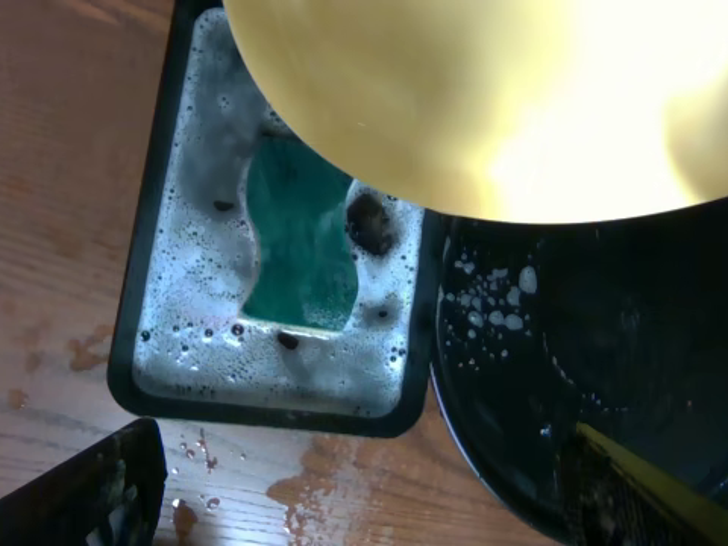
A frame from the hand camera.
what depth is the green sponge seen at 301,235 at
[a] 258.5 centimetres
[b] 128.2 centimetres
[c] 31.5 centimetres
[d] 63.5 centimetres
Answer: [c]
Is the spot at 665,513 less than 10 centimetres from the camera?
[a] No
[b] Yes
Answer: [b]
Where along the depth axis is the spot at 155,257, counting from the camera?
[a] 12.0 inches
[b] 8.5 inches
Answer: [a]
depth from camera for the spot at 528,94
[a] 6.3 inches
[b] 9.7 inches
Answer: [a]
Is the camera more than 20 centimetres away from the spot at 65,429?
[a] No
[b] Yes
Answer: [b]
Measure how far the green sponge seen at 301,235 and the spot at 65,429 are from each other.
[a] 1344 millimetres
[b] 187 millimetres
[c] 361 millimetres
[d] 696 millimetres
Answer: [b]
